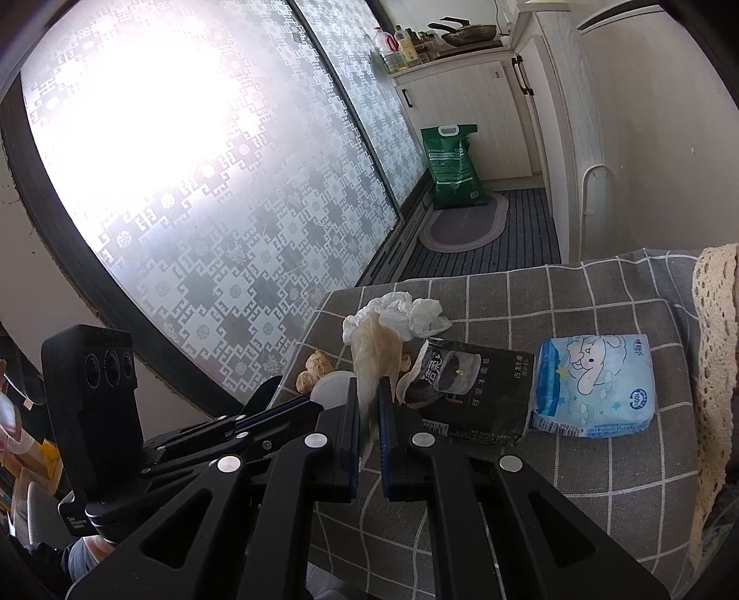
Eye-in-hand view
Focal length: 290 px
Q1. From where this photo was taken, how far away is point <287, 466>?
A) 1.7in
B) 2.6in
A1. B

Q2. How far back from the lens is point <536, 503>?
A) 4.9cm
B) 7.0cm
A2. A

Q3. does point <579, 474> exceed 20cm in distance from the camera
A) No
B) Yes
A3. A

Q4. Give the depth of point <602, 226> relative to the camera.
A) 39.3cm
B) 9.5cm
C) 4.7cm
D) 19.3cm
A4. A

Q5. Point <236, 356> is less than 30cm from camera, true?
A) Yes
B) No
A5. B

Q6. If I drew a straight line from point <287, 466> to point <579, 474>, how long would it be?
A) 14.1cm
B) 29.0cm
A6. A

